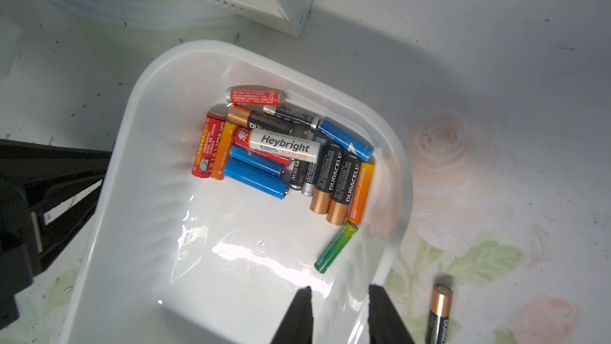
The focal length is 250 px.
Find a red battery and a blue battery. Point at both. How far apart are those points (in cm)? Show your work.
Red battery: pixel (209, 143), depth ~ 19.0 cm
Blue battery: pixel (238, 171), depth ~ 18.9 cm
Offset in the image plane ~ 3.0 cm
Depth offset = 19.0 - 18.9 = 0.1 cm
Distance = sqrt(offset in the image plane**2 + depth offset**2) = sqrt(3.0**2 + 0.1**2) = 3.0 cm
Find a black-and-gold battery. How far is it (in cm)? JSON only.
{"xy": [438, 325], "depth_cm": 18.4}
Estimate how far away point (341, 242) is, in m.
0.193
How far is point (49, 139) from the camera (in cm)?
22.8
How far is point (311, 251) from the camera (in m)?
0.202
